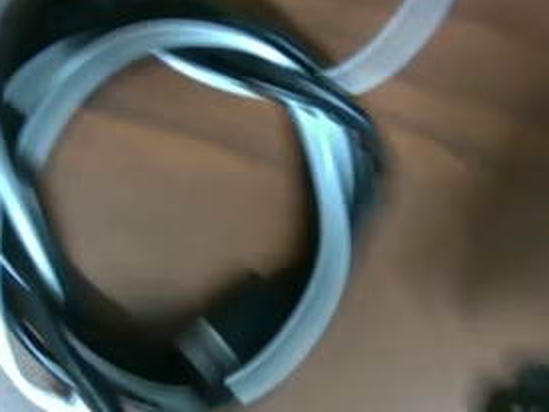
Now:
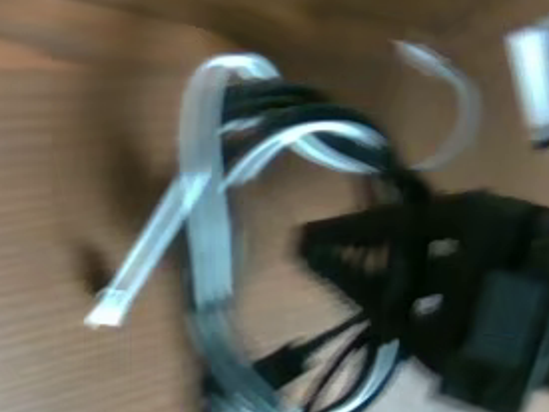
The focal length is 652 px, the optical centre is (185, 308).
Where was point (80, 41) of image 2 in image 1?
[255, 128]
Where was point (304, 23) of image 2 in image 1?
[505, 114]
